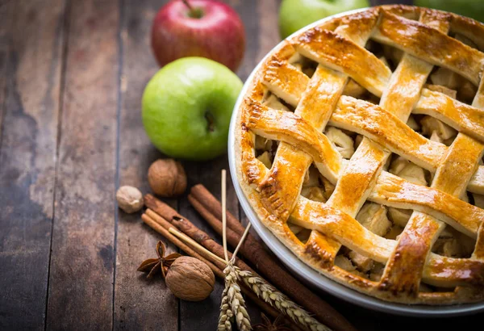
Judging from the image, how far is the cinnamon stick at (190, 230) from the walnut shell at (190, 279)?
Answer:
about 5.1 cm
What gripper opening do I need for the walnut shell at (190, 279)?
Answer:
about 3.5 cm
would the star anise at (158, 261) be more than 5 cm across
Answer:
no
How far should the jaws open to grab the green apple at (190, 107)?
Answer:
about 7.1 cm
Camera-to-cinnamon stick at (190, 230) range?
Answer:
about 57.2 cm
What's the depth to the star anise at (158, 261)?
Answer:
about 55.7 cm
